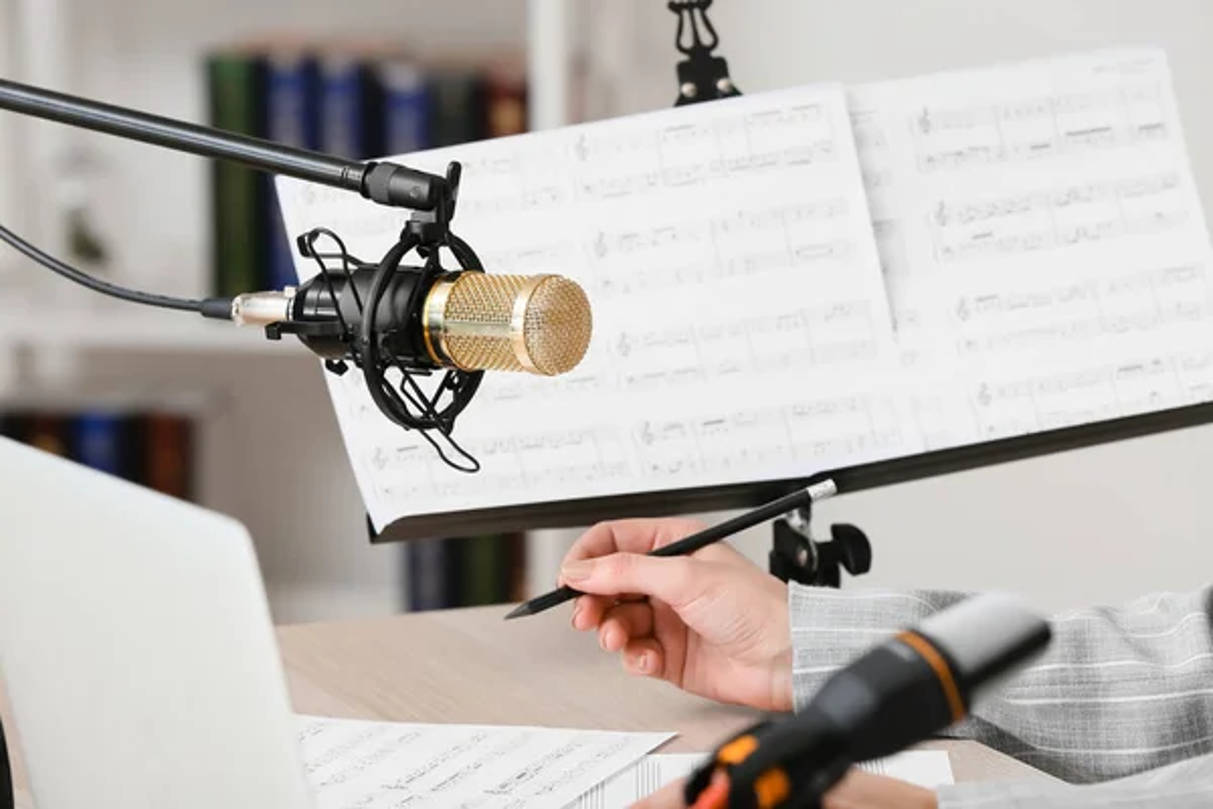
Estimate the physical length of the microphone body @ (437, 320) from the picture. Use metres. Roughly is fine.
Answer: 0.16 metres
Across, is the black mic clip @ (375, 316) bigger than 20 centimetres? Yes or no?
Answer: no
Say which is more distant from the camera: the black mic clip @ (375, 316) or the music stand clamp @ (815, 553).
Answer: the music stand clamp
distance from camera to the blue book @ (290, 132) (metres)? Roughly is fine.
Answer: 2.33 metres
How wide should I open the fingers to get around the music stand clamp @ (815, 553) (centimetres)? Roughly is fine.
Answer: 6 centimetres
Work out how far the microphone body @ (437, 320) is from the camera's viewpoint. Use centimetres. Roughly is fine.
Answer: 111 centimetres
